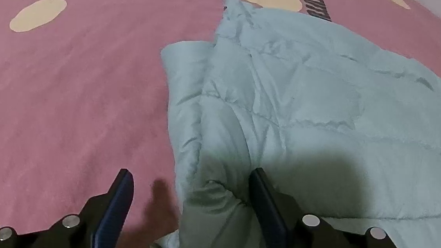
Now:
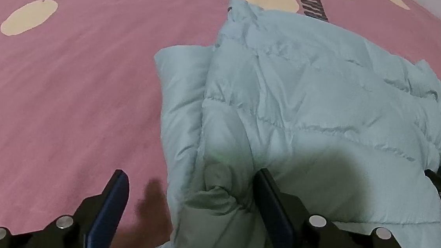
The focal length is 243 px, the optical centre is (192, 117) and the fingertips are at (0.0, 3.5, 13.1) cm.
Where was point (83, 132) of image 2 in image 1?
[93, 121]
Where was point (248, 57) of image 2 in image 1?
[242, 56]
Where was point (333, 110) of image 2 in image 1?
[325, 106]
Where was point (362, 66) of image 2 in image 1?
[357, 64]
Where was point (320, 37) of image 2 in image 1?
[315, 35]
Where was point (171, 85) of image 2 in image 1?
[176, 79]
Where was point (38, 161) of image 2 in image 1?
[49, 149]
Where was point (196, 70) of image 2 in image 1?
[197, 66]
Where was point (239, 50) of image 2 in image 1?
[233, 49]
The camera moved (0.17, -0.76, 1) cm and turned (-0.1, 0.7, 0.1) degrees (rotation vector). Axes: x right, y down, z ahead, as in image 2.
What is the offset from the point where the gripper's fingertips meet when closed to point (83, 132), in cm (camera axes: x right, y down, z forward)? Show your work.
Same point in image 1: (93, 121)
Lens distortion: small
With the camera's turn undone = (93, 121) rotated by (0.1, -0.7, -0.1) degrees = (90, 121)
Disparity in y = 121 - 132 = -11 px
Pixels from centre = 121 - 117 = 4 px
Depth = (focal length * move down - pixels from centre * move ahead) / disparity = (243 * (-0.76) - 4 * 1) / (-11) = (-184.68 - 4) / (-11) = -188.68 / (-11) = 17.2 cm
Right of the camera ≈ -8.3 cm
Down from the camera ≈ 1.1 cm
Offset = (right, down, depth) - fingertips = (-8.3, 1.1, 17.2) - (0.0, 3.5, 13.1) = (-8.3, -2.4, 4.1) cm
Between the fingers? no
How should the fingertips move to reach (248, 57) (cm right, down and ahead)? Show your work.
Same point in image 1: (242, 56)
Lens distortion: small
With the camera's turn undone = (242, 56) rotated by (0.1, -0.7, -0.1) degrees = (239, 56)
Disparity in x = 239 - 248 = -9 px, too small to triangulate
Estimated depth ≈ 15.9 cm
Right of the camera ≈ 3.8 cm
Down from the camera ≈ -4.1 cm
Offset = (right, down, depth) - fingertips = (3.8, -4.1, 15.9) - (0.0, 3.5, 13.1) = (3.8, -7.6, 2.8) cm
Between the fingers? no
